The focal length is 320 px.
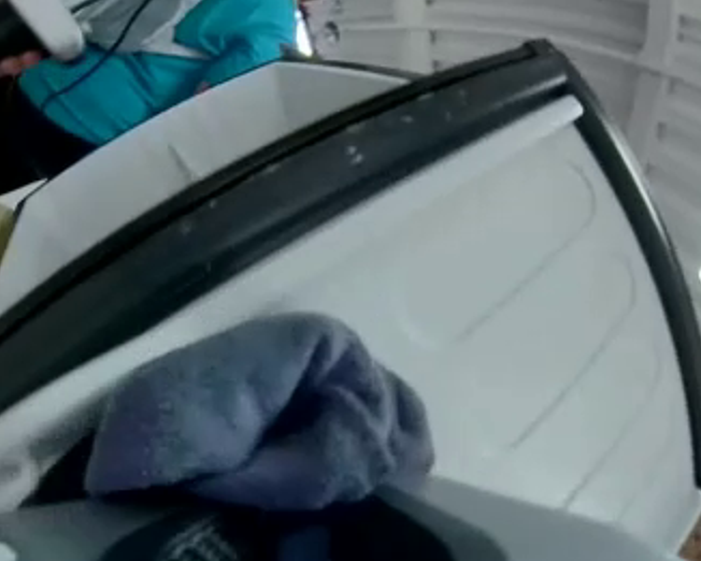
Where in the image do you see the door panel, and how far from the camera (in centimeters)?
(476, 263), 13.6 centimeters

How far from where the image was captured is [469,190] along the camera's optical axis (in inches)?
5.48

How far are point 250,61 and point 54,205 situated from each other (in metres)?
0.46

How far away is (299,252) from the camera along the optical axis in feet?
0.34

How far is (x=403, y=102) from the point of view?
0.428ft

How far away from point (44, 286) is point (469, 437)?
17.8cm

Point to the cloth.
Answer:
[263,400]

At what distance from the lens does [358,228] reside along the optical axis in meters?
0.11

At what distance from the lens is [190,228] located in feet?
0.32

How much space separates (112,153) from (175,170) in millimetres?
94

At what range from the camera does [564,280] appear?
152 millimetres

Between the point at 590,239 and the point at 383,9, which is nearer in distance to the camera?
the point at 590,239

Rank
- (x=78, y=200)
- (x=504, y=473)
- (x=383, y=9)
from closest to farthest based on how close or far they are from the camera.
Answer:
1. (x=504, y=473)
2. (x=78, y=200)
3. (x=383, y=9)

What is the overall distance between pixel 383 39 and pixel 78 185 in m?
2.81

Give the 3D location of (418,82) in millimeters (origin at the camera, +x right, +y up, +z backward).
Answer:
(33, 91, -140)

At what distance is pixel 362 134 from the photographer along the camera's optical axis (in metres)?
0.12

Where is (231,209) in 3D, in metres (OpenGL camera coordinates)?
(-0.039, 0.024, -0.101)

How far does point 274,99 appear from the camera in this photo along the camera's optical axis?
18.32 inches

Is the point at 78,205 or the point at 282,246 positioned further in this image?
the point at 78,205
